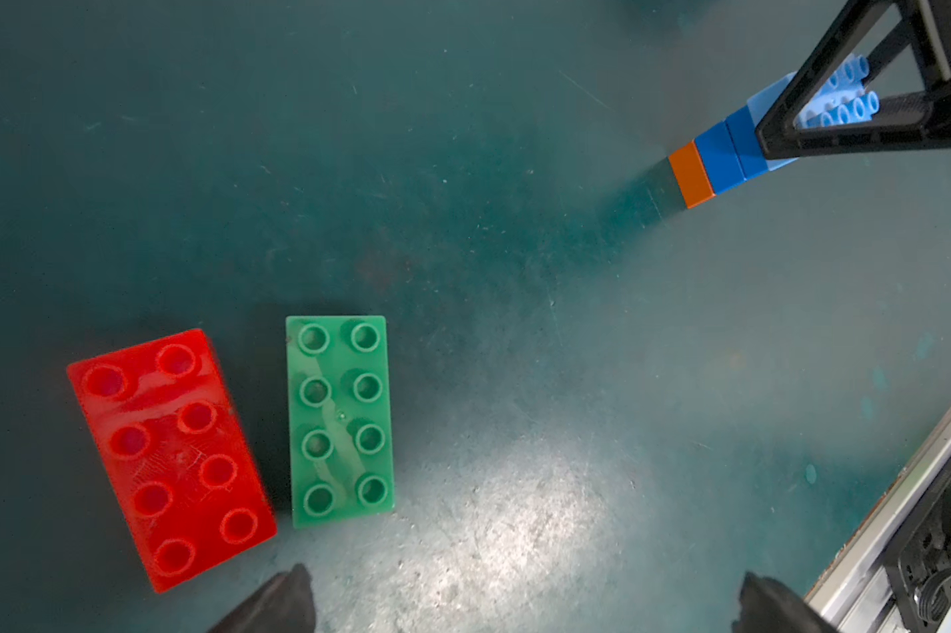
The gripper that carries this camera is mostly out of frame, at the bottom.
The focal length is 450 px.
The fingertips would come level with the red brick at (171, 458) after a forward move of 0.038 metres.
Relative to the gripper, the red brick at (171, 458) is on the left.
